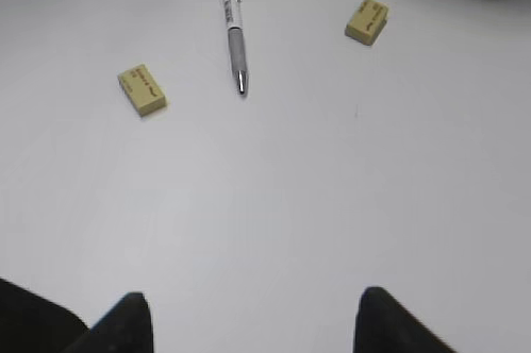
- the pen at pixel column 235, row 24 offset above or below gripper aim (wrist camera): up 1.7 inches
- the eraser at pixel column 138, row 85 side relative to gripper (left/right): left
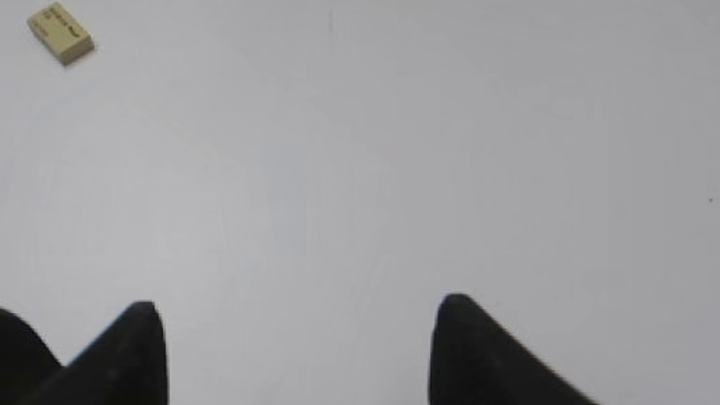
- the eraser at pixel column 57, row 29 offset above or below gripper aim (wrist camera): up 0.2 inches
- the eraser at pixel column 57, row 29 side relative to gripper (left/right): left
